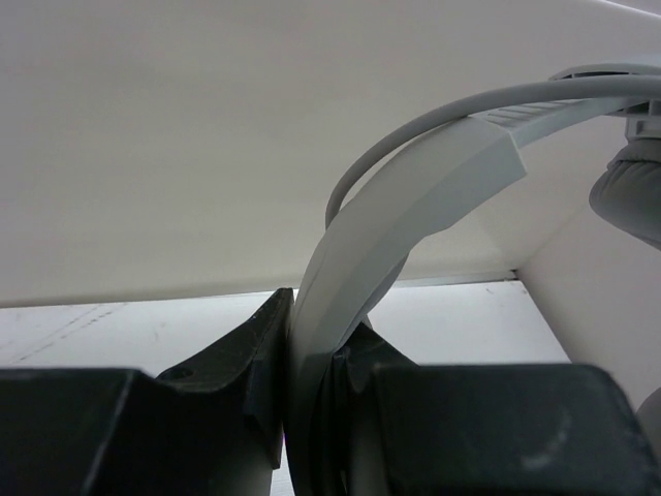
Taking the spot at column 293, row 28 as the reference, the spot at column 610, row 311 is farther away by 41.6cm.
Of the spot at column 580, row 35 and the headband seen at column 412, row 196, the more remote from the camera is the spot at column 580, row 35.
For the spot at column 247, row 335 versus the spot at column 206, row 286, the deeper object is the spot at column 206, row 286.
